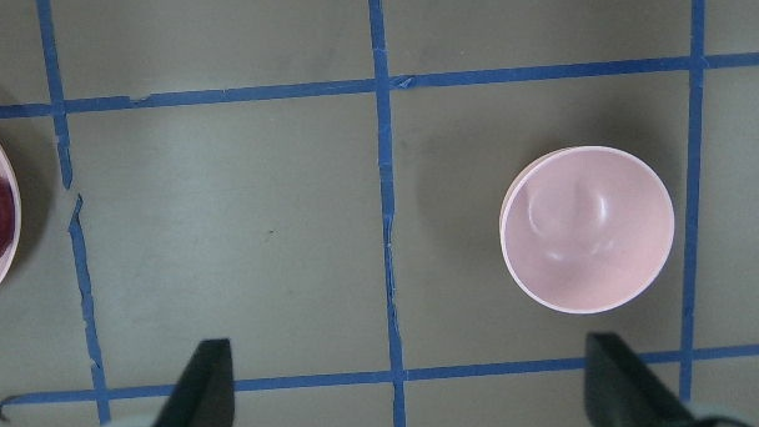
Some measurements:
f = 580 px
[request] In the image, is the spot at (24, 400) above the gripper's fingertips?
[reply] No.
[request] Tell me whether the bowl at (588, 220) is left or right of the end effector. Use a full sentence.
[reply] The side of the gripper that the bowl at (588, 220) is on is the right.
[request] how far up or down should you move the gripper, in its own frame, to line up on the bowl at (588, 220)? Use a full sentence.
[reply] In gripper coordinates, the vertical correction needed to align with the bowl at (588, 220) is 3.2 cm down.
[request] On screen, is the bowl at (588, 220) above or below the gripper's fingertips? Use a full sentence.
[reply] In the shot, the bowl at (588, 220) is above the gripper's fingertips.
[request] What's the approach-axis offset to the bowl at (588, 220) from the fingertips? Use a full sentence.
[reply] To be level with the bowl at (588, 220), the gripper must still advance 28.1 cm.
